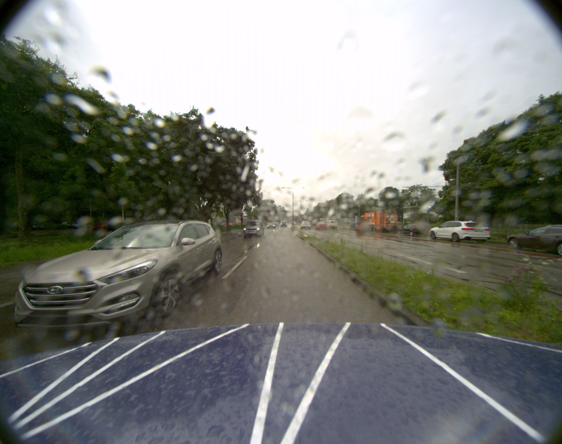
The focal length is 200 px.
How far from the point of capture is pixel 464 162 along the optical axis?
109ft

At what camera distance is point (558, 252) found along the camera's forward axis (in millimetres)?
9475

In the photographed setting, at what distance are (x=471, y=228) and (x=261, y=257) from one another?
54.3 ft

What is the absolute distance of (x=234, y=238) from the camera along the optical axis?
19.4 meters

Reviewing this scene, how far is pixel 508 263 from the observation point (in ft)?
25.0

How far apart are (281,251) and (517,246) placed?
13881 mm

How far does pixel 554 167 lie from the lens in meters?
20.0

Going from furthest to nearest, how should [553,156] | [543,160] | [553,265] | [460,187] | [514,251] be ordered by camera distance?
[460,187]
[543,160]
[553,156]
[514,251]
[553,265]

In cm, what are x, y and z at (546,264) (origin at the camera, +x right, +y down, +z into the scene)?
(1060, 162, 790)

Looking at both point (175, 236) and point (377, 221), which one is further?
point (377, 221)

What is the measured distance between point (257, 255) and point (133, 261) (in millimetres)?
6680

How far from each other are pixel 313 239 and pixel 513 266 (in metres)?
9.70

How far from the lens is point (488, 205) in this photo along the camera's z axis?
2770 centimetres

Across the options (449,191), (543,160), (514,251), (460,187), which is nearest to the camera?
(514,251)

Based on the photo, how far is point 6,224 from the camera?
2084 cm

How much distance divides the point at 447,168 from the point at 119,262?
163 feet

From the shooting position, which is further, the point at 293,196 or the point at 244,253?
the point at 293,196

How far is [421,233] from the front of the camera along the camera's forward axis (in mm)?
22359

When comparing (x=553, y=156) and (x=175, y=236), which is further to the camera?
(x=553, y=156)

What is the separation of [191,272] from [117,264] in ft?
4.25

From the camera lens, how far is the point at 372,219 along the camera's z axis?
32855 millimetres

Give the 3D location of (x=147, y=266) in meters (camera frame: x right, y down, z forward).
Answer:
(-2.15, 0.67, 3.14)

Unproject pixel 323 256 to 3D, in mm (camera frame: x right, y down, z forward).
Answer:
(1757, 1370, 8381)
